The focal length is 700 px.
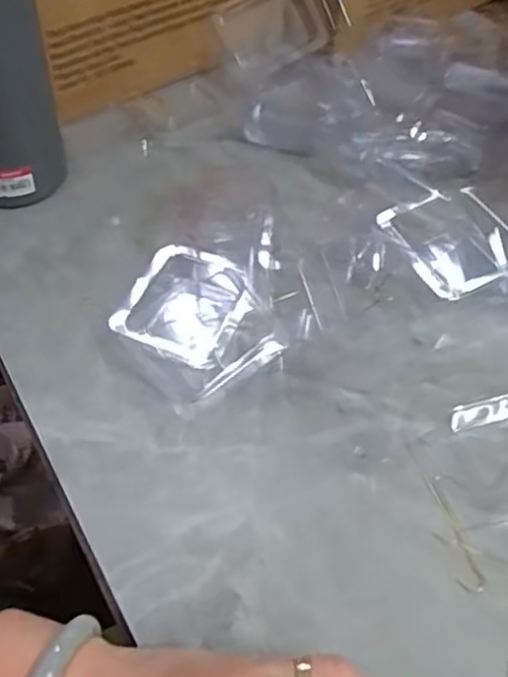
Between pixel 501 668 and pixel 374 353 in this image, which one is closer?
pixel 501 668

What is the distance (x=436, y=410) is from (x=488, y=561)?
0.301ft

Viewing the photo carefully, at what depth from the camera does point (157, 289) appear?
1.580 ft

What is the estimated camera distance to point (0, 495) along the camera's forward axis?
751mm

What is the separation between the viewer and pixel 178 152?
58.9cm

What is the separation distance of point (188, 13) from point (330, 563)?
485mm

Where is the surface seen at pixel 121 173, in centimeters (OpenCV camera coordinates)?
(-11.1, -13.9, 56.9)

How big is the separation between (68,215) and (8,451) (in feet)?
1.09

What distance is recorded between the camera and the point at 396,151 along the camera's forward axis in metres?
0.57

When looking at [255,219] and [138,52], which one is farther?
[138,52]

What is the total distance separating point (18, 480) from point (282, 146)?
1.518 ft

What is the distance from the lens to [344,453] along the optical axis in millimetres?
422

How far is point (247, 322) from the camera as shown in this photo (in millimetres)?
468

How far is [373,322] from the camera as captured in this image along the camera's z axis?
19.13 inches

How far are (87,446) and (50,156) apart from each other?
0.834ft

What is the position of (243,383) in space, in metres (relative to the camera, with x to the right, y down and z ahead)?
(-0.007, 0.027, 0.447)

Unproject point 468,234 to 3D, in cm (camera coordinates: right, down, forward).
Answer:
(15.4, -7.7, 51.6)

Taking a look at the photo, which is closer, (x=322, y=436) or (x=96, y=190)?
(x=322, y=436)

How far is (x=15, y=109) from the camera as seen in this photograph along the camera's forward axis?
507 mm

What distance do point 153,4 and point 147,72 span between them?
0.06 m

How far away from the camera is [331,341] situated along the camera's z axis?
18.55 inches

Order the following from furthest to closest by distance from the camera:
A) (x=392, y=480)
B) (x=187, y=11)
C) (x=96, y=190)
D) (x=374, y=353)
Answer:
(x=187, y=11) → (x=96, y=190) → (x=374, y=353) → (x=392, y=480)

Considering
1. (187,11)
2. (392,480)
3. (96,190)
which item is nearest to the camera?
(392,480)
